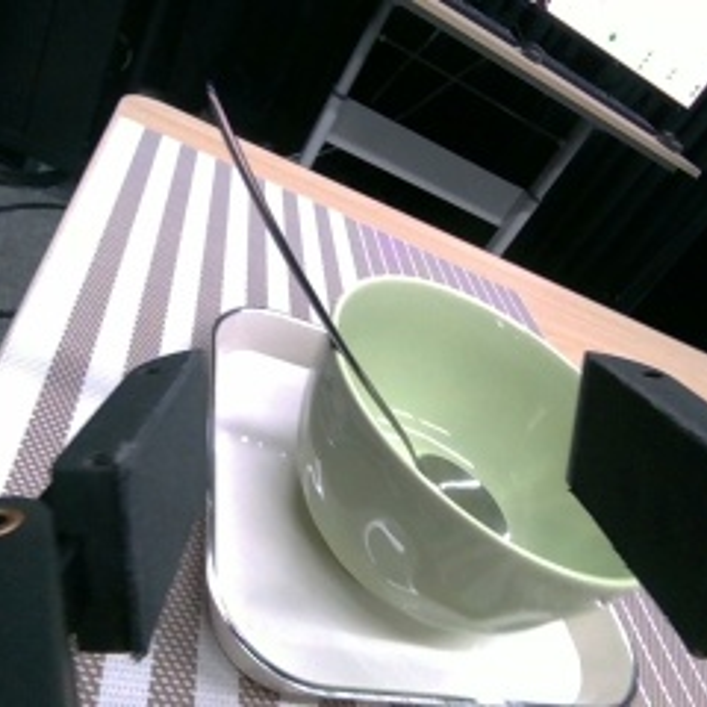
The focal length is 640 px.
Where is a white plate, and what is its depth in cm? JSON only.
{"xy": [316, 640], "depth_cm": 18.0}
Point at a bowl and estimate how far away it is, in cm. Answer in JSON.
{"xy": [475, 384], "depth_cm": 24.9}
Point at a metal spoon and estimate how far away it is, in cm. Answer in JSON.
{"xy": [463, 481], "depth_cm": 23.3}
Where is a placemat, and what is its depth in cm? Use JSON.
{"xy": [163, 257], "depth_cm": 29.2}
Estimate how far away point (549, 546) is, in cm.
22.6
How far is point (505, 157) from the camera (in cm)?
228.9
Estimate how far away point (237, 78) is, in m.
2.187
